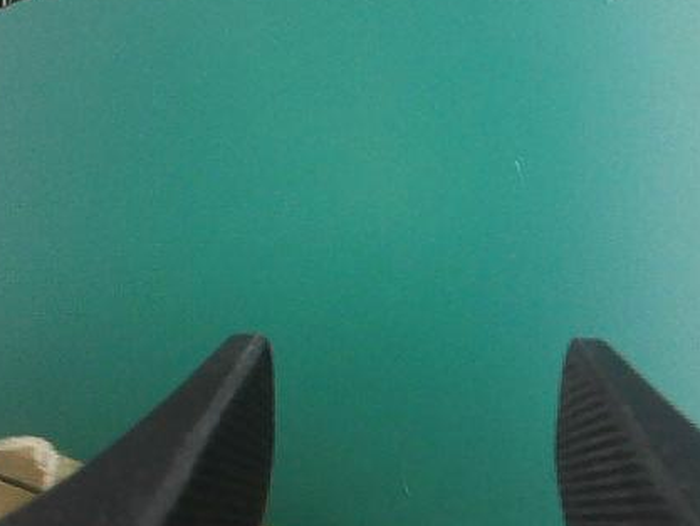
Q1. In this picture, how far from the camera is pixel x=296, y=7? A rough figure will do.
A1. 0.51 m.

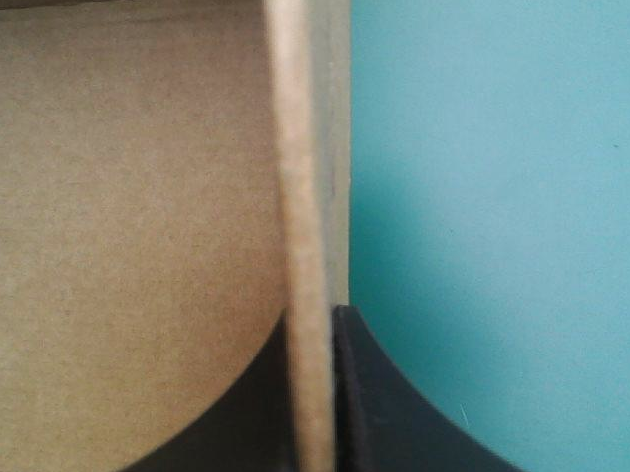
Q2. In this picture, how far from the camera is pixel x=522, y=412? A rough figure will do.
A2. 0.25 m.

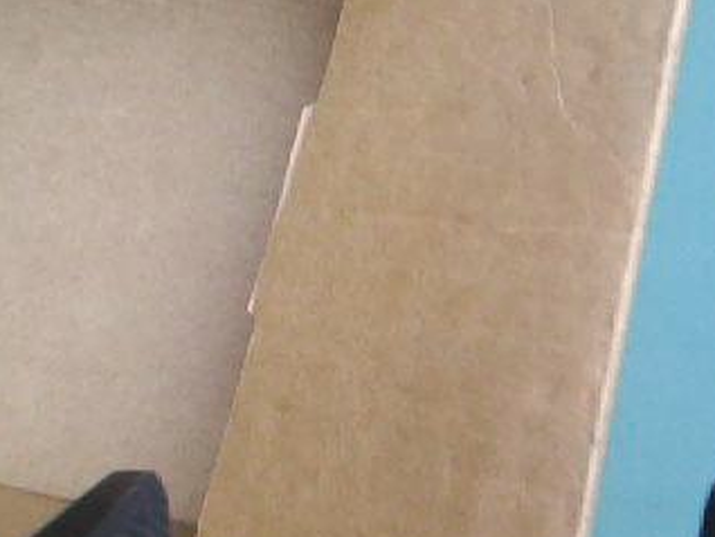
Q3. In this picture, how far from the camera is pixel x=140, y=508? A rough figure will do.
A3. 0.11 m.

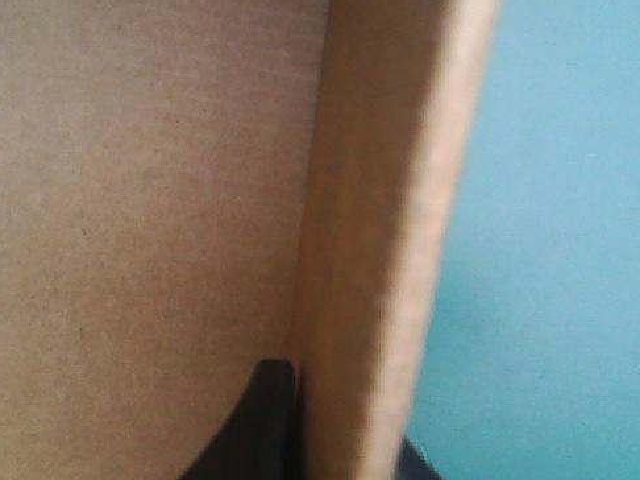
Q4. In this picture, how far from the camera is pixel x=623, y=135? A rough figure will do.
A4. 0.16 m.

